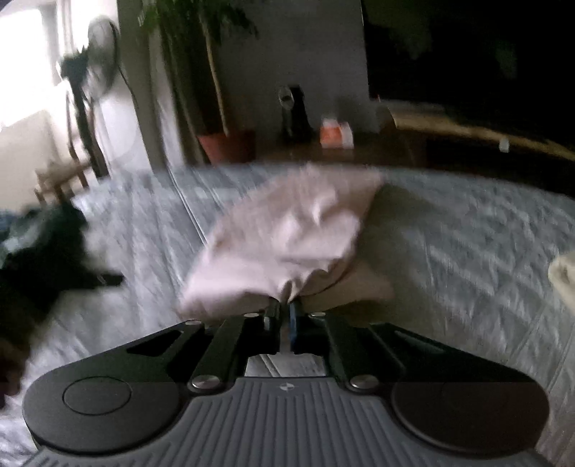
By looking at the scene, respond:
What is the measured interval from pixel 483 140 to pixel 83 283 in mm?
1180

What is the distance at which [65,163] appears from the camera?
109.6 centimetres

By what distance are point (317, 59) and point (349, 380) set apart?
1350 mm

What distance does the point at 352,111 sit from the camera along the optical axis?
1.189m

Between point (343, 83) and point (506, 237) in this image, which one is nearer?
point (506, 237)

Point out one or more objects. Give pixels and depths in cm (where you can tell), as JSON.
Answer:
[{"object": "pink garment", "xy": [287, 230]}, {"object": "bed", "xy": [467, 234], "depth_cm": 30.8}]

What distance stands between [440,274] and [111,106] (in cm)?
137.8

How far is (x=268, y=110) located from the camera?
1283 millimetres

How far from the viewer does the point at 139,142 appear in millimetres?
1112

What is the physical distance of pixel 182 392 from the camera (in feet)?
0.186

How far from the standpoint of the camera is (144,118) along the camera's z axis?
3.420 ft

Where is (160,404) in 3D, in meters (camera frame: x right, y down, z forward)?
(-0.029, 0.038, 0.050)

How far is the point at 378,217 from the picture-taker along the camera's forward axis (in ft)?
1.208

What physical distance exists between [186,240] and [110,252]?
0.519ft

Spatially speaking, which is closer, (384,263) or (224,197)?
(384,263)

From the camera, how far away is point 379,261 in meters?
0.300

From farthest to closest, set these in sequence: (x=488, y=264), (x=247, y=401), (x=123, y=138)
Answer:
(x=123, y=138)
(x=488, y=264)
(x=247, y=401)

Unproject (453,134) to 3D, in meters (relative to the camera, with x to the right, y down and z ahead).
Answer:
(0.589, -0.378, 0.745)
